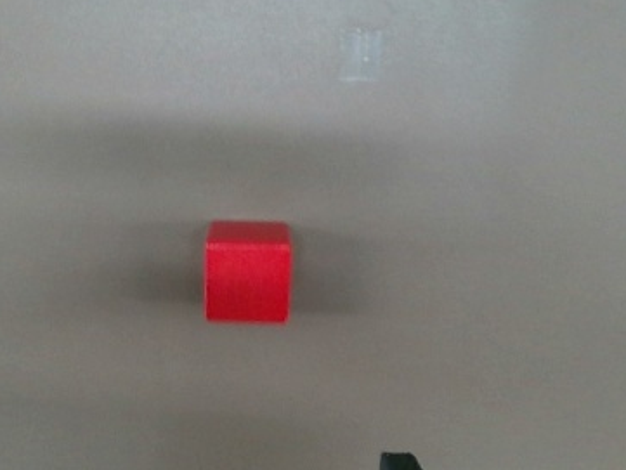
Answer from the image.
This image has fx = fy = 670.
Measured across, the red block at 248,254 comes to 2 inches.
The red block at 248,254 lies at roughly 15 inches from the camera.
